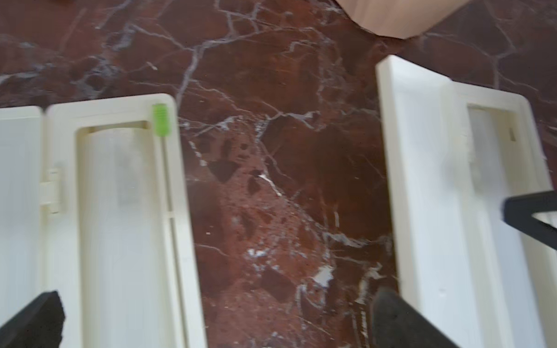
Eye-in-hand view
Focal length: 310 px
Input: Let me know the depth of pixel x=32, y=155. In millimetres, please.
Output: About 176 mm from the camera.
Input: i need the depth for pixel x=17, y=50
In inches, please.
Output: Roughly 10.0 in from the viewpoint.
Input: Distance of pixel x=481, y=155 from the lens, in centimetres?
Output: About 32.8 cm.
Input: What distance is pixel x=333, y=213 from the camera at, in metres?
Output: Looks like 0.334 m.
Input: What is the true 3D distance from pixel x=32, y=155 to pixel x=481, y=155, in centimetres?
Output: About 37.2 cm, straight-line.
